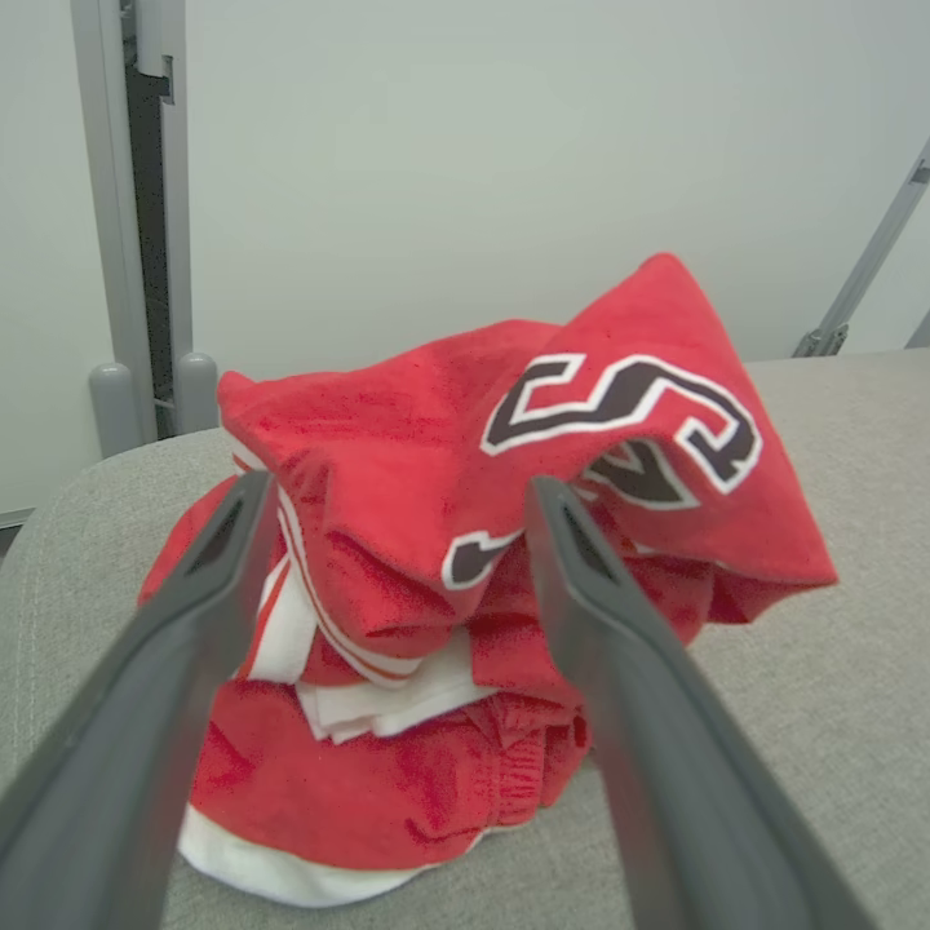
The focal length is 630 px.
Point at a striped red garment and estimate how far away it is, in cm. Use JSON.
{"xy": [618, 426], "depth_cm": 12.2}
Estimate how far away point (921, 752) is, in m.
0.24
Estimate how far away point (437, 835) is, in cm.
16.8
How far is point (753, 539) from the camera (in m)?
0.12
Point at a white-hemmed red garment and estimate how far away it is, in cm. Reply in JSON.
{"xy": [361, 800], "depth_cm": 16.7}
